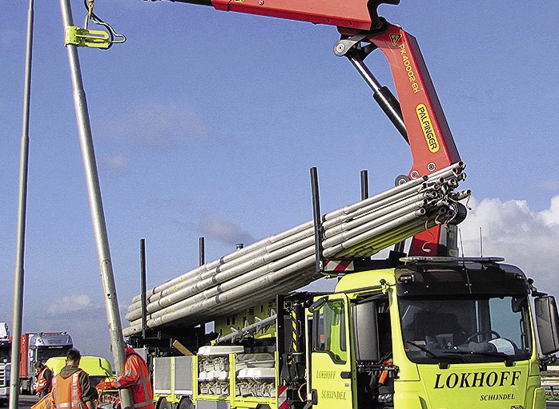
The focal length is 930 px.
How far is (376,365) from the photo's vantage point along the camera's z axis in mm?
10834

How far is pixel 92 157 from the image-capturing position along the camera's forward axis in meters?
13.0

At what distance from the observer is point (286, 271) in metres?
13.1

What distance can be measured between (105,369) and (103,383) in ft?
37.6

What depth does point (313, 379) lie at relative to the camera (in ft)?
38.8

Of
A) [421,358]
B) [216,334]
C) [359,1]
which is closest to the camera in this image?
[421,358]

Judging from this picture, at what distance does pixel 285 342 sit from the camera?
13.0m

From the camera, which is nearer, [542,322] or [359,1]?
[542,322]

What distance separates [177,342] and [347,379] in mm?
6823

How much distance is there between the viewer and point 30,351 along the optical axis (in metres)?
42.4

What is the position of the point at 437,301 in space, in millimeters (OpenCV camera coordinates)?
(1832, 1127, 10672)

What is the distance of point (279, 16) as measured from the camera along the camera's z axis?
47.2ft

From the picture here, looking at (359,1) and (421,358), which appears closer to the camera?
(421,358)

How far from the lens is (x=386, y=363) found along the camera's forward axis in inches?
423

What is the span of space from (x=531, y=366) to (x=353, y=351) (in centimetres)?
208

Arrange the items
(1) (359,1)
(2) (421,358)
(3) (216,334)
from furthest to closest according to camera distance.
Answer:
1. (3) (216,334)
2. (1) (359,1)
3. (2) (421,358)

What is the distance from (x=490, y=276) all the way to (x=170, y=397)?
779 centimetres

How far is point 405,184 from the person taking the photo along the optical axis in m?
11.9

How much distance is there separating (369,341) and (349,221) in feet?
7.19

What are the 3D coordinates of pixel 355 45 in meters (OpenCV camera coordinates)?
(1.11, -2.31, 13.52)

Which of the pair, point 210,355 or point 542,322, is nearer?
point 542,322

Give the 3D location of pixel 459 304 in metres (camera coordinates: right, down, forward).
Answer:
(2.10, 1.16, 10.76)

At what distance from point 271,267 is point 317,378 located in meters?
2.27
